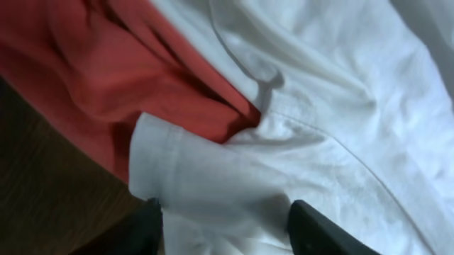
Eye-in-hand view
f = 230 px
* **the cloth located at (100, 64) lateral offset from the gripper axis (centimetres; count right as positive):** -5.6
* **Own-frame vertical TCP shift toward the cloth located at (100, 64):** up
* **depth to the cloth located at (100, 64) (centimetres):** 10.3
